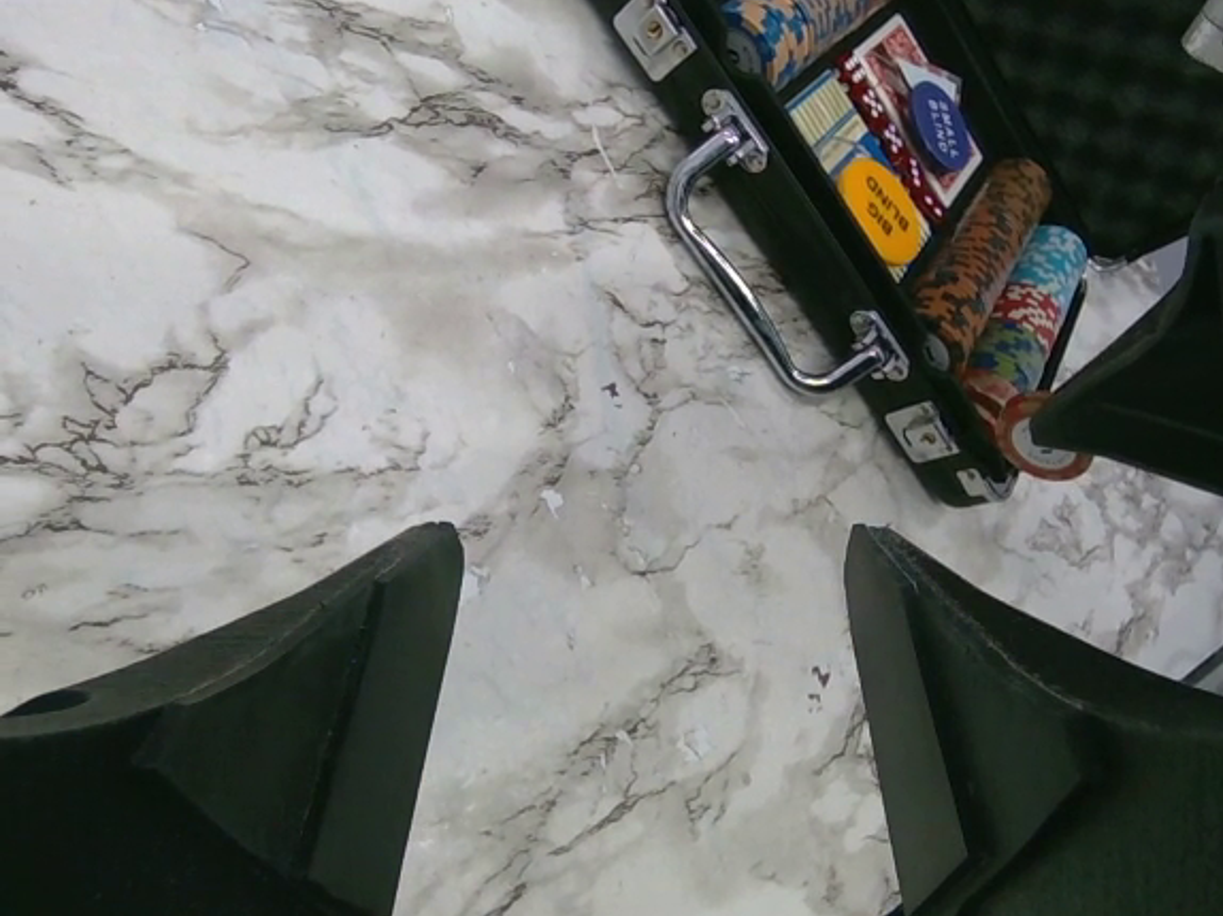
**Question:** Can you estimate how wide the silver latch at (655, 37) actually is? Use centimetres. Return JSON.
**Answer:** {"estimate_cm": 2.8}

